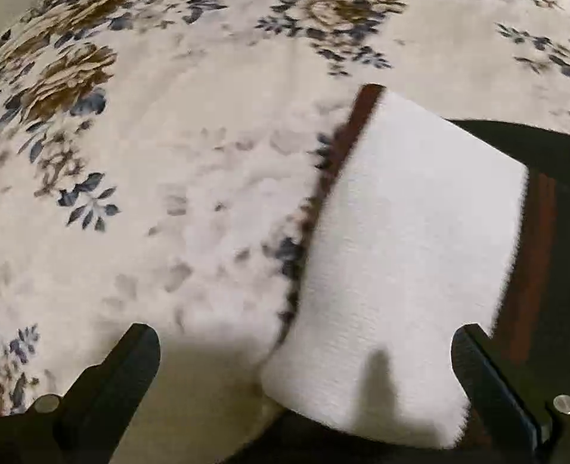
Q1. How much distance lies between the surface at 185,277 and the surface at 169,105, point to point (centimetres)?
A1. 19.9cm

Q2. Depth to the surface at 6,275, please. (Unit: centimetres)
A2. 27.7cm

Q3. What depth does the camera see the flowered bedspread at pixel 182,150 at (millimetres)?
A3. 320mm

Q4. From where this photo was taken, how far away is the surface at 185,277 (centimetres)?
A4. 25.8cm

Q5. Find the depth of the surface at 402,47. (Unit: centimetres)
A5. 36.8cm

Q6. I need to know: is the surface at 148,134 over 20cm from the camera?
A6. yes

